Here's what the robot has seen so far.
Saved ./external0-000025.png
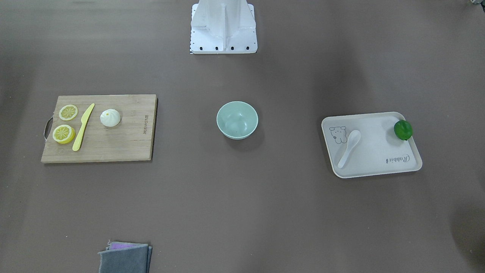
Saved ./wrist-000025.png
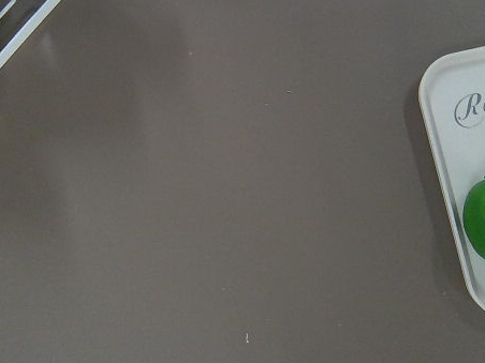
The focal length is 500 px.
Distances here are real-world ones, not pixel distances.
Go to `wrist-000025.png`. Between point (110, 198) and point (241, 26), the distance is 18.4 cm.
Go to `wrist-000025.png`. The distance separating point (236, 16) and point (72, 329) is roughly 29.6 cm.
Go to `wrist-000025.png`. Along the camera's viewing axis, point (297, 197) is 41.8 cm out.
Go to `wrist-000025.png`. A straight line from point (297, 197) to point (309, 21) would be 15.1 cm long.
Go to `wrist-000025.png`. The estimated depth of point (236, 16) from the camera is 42.5 cm.
